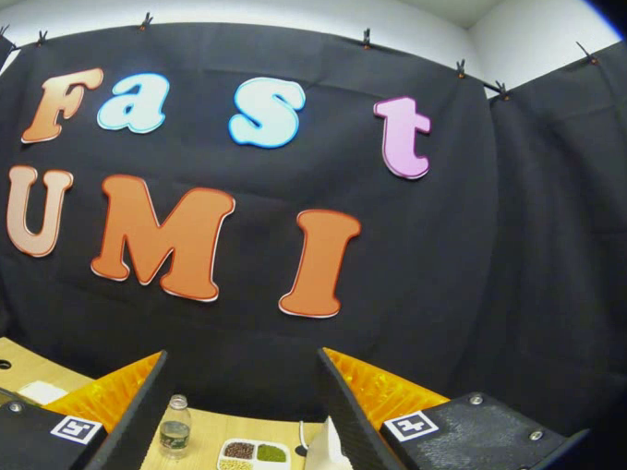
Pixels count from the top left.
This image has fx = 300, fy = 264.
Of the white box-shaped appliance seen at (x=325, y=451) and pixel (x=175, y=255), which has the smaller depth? white box-shaped appliance seen at (x=325, y=451)
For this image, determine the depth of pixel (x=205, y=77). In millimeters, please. 710
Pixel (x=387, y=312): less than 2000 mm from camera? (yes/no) Yes
